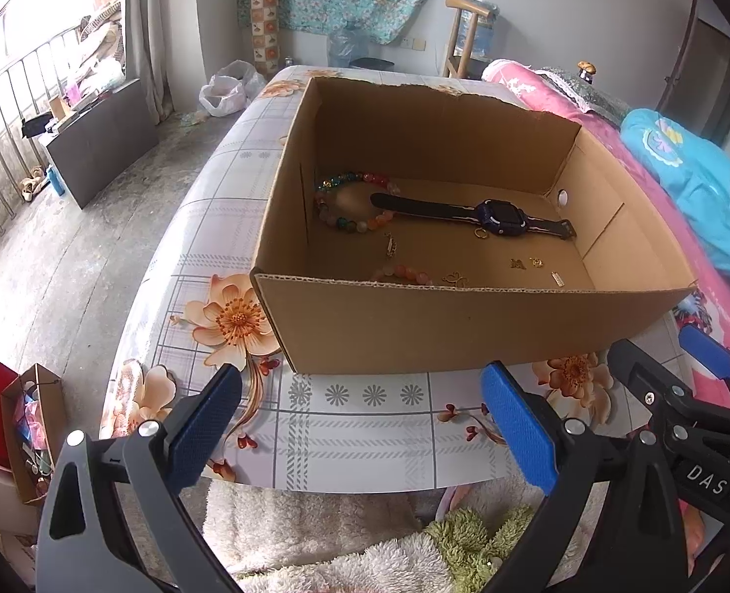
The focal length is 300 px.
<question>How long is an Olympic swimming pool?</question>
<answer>50 metres</answer>
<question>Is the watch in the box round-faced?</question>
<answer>No, the watch has a rectangular face with rounded corners.</answer>
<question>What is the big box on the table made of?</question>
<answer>It seems to be made of corrugated cardboard.</answer>
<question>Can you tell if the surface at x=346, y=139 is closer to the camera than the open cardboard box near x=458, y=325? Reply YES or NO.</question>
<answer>NO</answer>
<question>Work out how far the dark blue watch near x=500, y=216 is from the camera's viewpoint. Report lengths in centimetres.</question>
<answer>~26.6 cm</answer>
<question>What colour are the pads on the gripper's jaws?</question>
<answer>Blue</answer>
